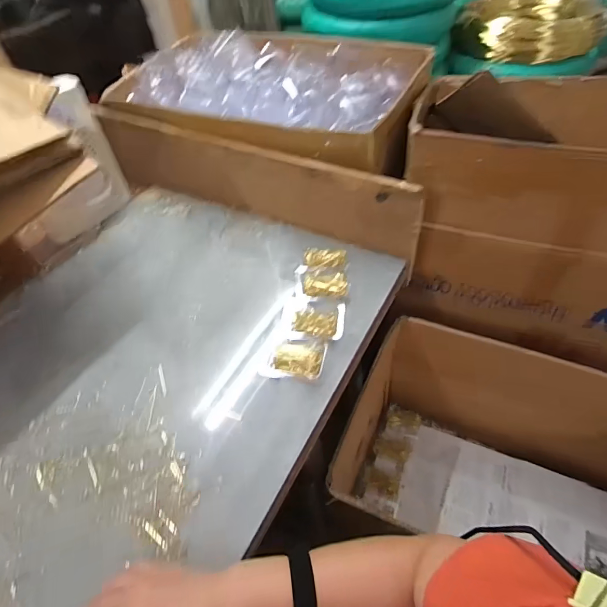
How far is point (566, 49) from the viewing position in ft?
4.111

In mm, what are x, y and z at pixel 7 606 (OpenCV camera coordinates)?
(-312, 319, 424)

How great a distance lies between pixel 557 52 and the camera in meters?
1.268

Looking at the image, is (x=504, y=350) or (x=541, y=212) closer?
(x=541, y=212)

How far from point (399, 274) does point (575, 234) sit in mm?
260

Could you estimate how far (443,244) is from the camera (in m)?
0.704

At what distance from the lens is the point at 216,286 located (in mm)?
709

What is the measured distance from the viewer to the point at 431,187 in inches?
30.88

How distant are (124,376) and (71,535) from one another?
20.4 centimetres

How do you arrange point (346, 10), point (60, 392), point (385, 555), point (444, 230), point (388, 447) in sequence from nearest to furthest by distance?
point (385, 555)
point (60, 392)
point (444, 230)
point (388, 447)
point (346, 10)

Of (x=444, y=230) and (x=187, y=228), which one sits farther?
(x=187, y=228)

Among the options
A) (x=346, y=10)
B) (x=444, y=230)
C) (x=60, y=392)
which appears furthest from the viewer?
(x=346, y=10)

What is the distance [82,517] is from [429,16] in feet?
4.788

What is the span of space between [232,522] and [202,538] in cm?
3.6

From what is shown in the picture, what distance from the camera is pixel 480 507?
2.575ft

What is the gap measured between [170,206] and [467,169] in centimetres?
60.5

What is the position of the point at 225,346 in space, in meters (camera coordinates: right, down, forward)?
(-0.120, 0.067, 0.623)

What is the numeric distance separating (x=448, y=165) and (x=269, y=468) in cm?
60.7

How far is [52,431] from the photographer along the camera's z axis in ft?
1.801

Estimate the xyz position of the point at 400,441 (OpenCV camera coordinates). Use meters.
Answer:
(0.211, 0.300, 0.873)

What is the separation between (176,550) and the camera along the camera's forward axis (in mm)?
438

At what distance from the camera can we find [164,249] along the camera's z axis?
77.7 centimetres
